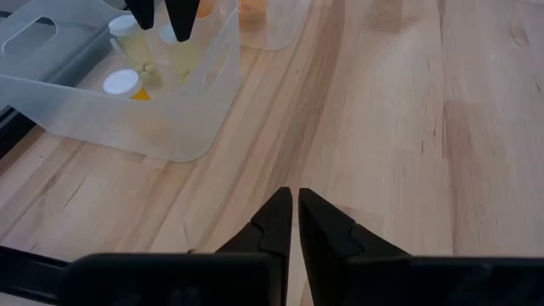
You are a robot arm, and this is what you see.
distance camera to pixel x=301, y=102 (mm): 277
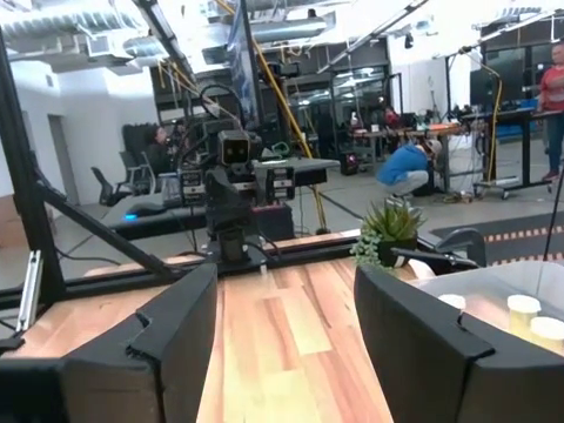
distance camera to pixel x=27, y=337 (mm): 569
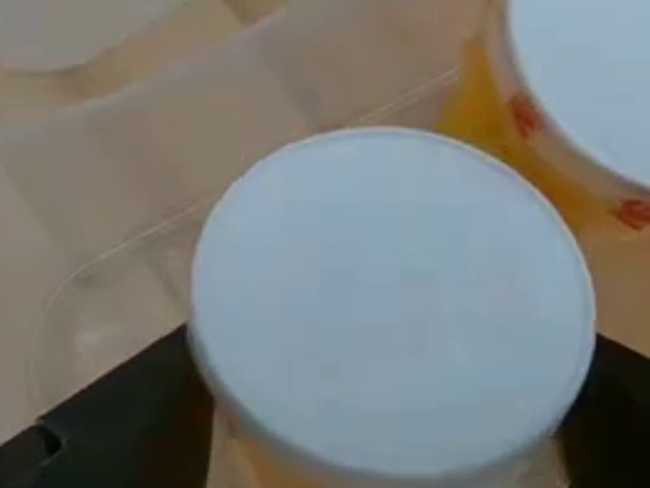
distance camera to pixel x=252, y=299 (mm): 83
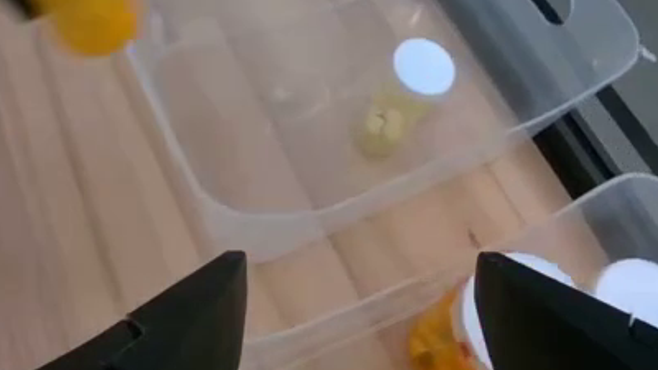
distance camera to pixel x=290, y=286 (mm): 234
